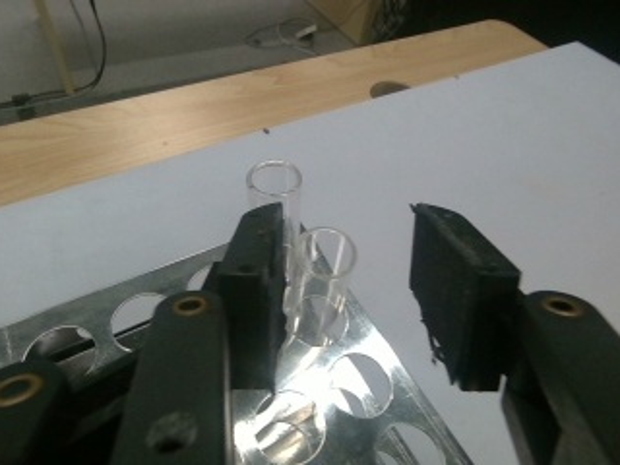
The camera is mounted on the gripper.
1. As seen in the photo, which lies farther from the camera: point x=448, y=88 or point x=367, y=372?
point x=448, y=88
2. Quick check: how far is point x=367, y=372 from point x=278, y=390? Measure in cm.
2.7 cm
3. Which is the closer of the two, point x=487, y=405 or point x=460, y=61?
point x=487, y=405
4. please estimate depth for point x=390, y=388
Measure in cm.
12.2 cm
